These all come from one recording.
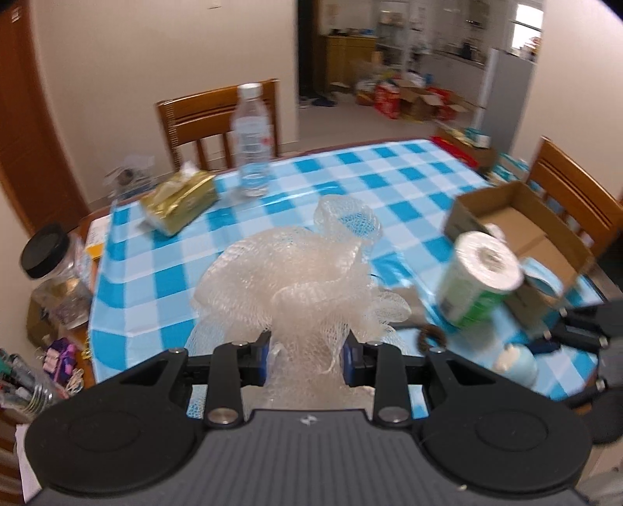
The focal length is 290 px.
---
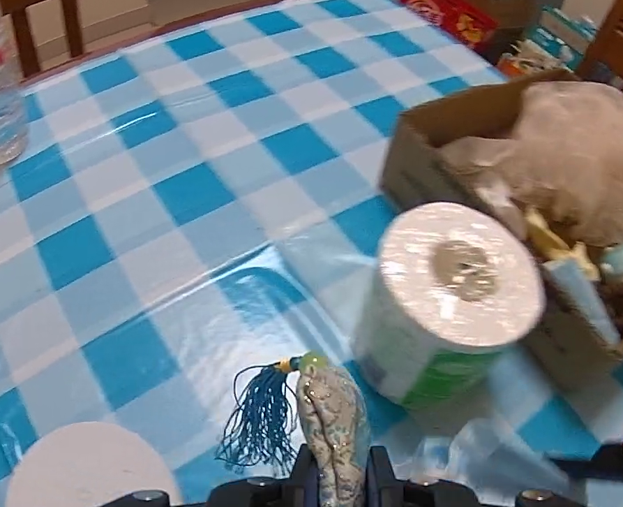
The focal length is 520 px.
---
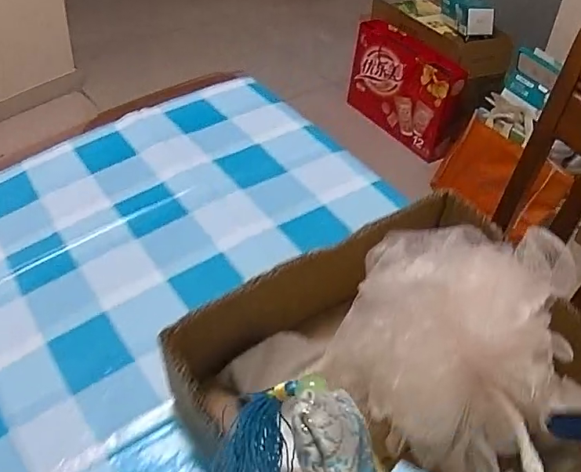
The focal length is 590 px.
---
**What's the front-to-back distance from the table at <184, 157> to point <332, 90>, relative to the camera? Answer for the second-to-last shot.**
about 82mm

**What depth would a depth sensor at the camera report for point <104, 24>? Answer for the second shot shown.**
about 1946mm

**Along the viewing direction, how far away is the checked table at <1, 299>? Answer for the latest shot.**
about 457mm

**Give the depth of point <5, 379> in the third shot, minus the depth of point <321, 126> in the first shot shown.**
-2287mm

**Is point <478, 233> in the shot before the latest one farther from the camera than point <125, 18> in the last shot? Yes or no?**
no

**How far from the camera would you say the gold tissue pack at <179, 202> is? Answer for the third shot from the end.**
about 477mm

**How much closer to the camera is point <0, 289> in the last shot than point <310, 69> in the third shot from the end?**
3030mm

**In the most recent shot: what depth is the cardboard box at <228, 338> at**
about 382mm

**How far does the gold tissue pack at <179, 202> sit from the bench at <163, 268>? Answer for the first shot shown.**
about 123mm

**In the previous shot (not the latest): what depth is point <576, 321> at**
about 318mm

